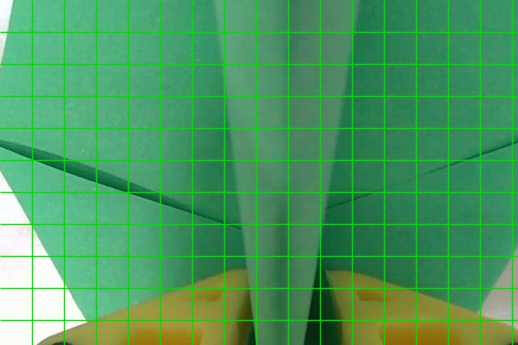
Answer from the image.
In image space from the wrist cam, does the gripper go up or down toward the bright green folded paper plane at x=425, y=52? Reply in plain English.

To aim directly at the bright green folded paper plane at x=425, y=52, the end effector must shift, in its own camera frame, up.

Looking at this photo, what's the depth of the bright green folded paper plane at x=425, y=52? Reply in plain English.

From where the picture was taken, the bright green folded paper plane at x=425, y=52 is about 7.9 centimetres away.

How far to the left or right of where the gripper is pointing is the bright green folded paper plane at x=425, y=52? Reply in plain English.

To line the gripper up with the bright green folded paper plane at x=425, y=52, it needs to move 2.2 centimetres right.

